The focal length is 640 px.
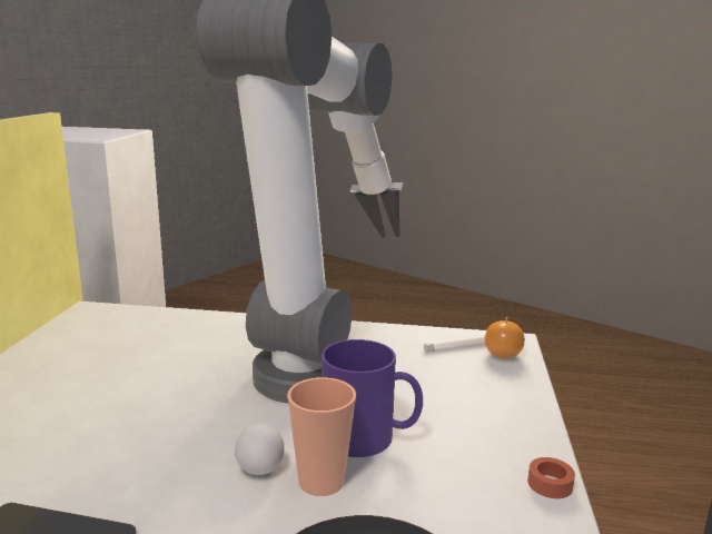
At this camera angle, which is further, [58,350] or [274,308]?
[58,350]

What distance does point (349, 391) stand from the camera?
704 millimetres

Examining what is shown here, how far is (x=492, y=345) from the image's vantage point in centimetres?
100.8

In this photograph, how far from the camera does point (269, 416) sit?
2.791 feet

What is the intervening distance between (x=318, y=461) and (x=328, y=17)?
50.0 centimetres

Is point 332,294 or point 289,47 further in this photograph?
point 332,294

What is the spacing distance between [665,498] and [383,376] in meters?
1.60

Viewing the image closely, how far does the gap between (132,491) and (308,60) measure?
0.52m

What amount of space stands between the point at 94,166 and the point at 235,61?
0.90m

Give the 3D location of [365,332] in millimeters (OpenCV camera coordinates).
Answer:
(17, 114, 1116)

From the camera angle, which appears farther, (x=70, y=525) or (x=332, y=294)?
(x=332, y=294)

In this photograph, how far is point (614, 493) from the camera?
6.416ft

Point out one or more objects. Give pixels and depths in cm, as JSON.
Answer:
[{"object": "ball", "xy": [259, 448], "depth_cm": 70.6}, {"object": "marker", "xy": [454, 344], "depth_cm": 105.3}, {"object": "cup", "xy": [322, 433], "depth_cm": 66.5}]

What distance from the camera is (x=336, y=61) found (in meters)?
0.84

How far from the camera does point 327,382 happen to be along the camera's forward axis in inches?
28.40

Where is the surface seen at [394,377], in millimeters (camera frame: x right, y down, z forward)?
(46, 133, 767)

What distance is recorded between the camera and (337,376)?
0.74 metres

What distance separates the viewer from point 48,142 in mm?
1096
